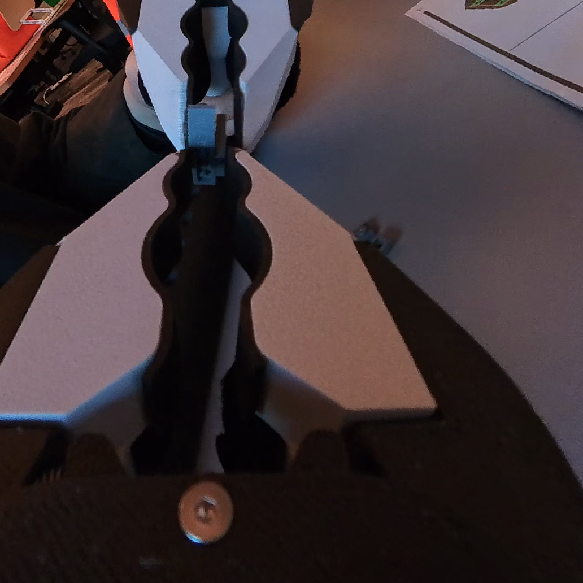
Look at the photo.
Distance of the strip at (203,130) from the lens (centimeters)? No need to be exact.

13

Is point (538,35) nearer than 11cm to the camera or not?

no

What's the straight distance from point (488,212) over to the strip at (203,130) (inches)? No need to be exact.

5

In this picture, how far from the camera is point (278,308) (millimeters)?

83

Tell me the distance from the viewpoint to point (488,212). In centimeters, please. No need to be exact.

20

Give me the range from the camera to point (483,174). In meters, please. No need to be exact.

0.20

